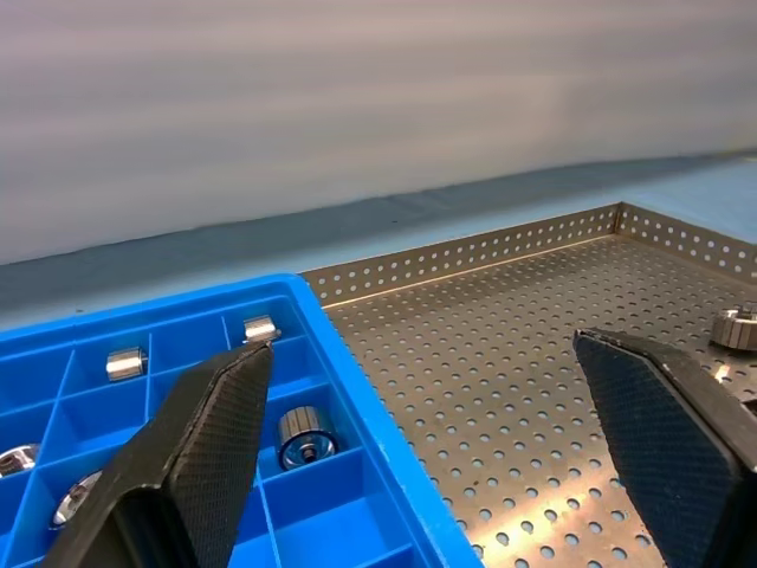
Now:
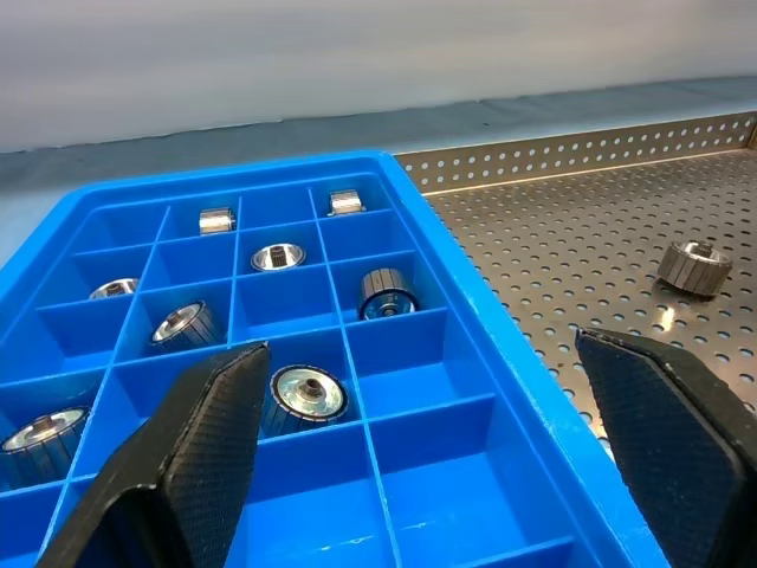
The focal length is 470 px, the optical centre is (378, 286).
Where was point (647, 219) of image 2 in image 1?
[541, 313]
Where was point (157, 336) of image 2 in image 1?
[59, 517]
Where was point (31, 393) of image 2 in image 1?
out of view
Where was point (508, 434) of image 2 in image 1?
out of view
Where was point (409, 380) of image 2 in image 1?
[333, 523]
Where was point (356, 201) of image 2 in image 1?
[270, 328]
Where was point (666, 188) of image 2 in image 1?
[554, 279]
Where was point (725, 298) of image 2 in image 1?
hidden
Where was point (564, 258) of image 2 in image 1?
[472, 363]
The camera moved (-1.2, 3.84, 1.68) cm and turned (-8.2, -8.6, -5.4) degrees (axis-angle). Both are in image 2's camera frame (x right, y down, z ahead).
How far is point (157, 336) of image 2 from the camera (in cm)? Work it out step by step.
Same point in image 1: (59, 517)
Lens distortion: small
With the camera's turn undone = (59, 517) rotated by (8.2, 8.6, 5.4) degrees = (152, 400)
Parallax in y = 400 - 336 = 64 px
Pixels from centre = 400 - 286 = 114 px
Depth = (focal length * move down - pixels from centre * move ahead) / parallax = (470 * 3.84 - 114 * 1.68) / 64 = (1804.8 - 191.52) / 64 = 1613.28 / 64 = 25.2 cm
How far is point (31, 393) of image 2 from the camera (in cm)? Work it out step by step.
Same point in image 1: out of view, so can't triangulate
Estimated depth: about 20.4 cm
